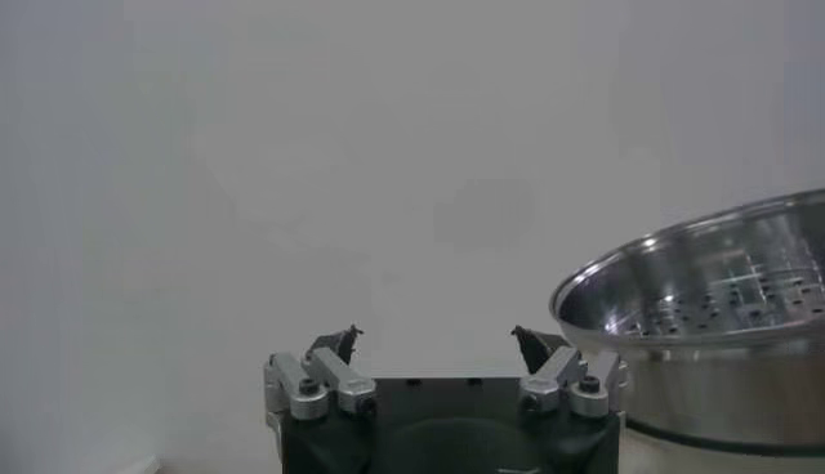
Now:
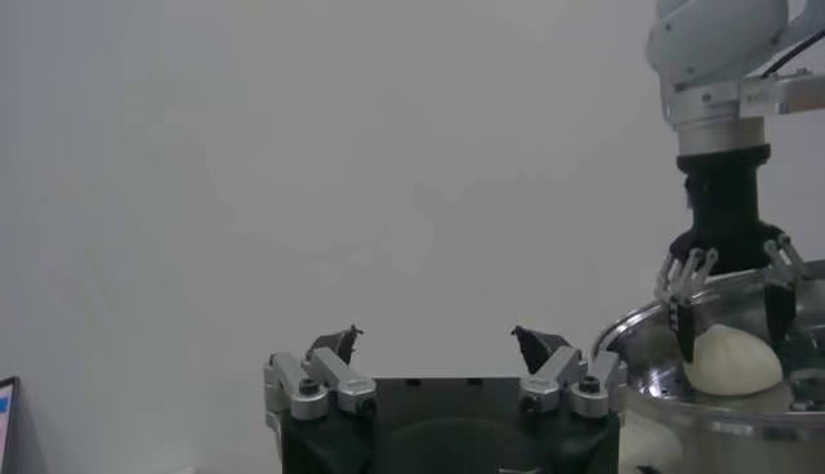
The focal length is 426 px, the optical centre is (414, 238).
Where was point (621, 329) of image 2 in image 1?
[579, 279]
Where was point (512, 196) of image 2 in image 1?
[469, 157]
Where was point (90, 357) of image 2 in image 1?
[35, 353]
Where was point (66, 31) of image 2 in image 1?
out of view
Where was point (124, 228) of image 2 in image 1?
[59, 213]
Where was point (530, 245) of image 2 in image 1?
[490, 206]
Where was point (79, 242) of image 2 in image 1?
[8, 232]
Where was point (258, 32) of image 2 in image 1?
out of view
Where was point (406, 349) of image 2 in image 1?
[371, 320]
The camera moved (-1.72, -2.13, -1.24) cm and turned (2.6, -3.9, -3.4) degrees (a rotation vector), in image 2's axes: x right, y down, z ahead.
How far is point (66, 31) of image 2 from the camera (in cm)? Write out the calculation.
Same point in image 1: out of view, so can't triangulate
Depth by eye ≈ 63.0 cm
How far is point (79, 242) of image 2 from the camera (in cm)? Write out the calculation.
Same point in image 1: (8, 232)
Lens distortion: small
With the camera's turn undone = (8, 232) rotated by (-2.6, 3.9, 3.4) degrees = (61, 229)
Parallax in x = 61 - 79 = -18 px
Pixels from centre = 61 - 414 = -353 px
Depth = (focal length · move right - pixels from centre · move ahead) / parallax = (426 · (-1.72) - (-353) · (-1.24)) / (-18) = (-732.72 - 437.72) / (-18) = -1170.44 / (-18) = 65.0 cm
